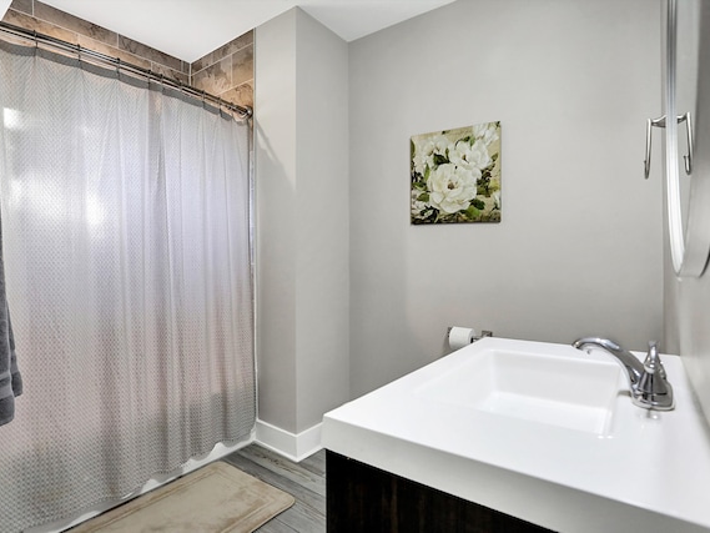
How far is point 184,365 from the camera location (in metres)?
2.02

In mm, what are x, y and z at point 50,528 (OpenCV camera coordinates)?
(-1228, 1056, 1583)

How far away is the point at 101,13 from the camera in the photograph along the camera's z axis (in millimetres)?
2152

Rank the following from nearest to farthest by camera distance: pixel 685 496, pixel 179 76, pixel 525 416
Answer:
pixel 685 496 → pixel 525 416 → pixel 179 76

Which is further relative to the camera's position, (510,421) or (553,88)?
(553,88)

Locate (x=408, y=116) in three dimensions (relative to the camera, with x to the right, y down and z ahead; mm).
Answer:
(308, -861, 2283)

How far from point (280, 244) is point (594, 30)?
1.81m

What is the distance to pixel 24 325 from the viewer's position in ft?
4.80

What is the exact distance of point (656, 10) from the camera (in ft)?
5.30

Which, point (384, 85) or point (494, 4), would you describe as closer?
point (494, 4)

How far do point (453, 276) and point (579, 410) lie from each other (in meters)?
1.06

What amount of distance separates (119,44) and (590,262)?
9.46 feet

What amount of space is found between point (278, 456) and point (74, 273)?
1.43 metres

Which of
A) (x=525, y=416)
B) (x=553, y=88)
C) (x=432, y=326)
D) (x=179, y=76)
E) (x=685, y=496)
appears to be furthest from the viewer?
(x=179, y=76)

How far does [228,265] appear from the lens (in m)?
2.25

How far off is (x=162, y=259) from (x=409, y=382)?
1445mm

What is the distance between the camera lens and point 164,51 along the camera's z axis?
2615mm

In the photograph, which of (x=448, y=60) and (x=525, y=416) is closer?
(x=525, y=416)

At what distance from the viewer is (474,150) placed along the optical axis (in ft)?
6.75

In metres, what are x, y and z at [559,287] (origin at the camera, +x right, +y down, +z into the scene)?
(0.95, 0.10, 1.85)

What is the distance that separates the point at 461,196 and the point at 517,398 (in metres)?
1.15

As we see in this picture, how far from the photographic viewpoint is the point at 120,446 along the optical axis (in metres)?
1.74

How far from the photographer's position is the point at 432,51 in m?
2.19
